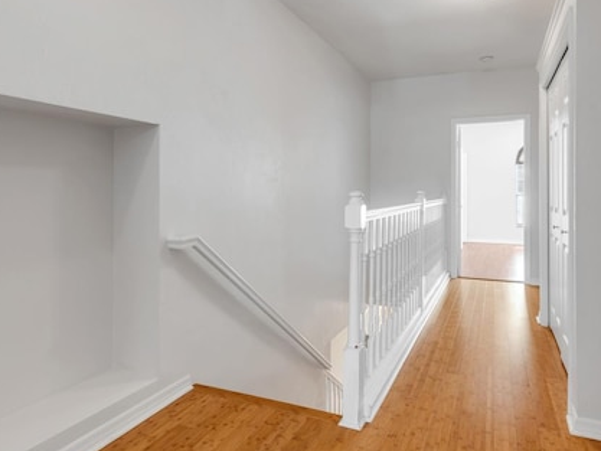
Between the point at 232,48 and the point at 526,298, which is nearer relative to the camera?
the point at 232,48

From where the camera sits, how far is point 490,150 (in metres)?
9.66

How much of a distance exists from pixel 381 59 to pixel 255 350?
3.61 meters

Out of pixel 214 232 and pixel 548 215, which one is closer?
pixel 214 232

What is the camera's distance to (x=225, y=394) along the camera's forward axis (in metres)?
2.55

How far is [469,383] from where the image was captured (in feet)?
8.55

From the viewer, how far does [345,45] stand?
4475 mm

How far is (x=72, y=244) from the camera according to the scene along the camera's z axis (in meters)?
2.25

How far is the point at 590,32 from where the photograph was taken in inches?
71.7

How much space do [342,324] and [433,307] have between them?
3.67 ft

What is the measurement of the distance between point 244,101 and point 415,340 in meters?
2.23

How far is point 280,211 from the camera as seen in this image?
3.56 metres

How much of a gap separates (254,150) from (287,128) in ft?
1.98

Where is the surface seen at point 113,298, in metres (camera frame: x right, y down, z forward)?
(-1.03, 0.40, 2.48)

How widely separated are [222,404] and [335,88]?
3456mm

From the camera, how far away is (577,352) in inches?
77.7

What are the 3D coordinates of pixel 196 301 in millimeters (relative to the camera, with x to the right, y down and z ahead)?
(-611, 447, 2637)

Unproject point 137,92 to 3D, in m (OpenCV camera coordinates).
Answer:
(-0.81, -0.67, 2.16)

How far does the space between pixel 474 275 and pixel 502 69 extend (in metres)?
2.76

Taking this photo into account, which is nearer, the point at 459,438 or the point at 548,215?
the point at 459,438

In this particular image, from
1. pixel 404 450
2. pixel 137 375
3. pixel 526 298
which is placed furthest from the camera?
pixel 526 298

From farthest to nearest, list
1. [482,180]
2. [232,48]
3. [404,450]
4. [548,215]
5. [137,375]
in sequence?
[482,180] > [548,215] > [232,48] > [137,375] > [404,450]

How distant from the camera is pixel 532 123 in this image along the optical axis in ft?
16.7
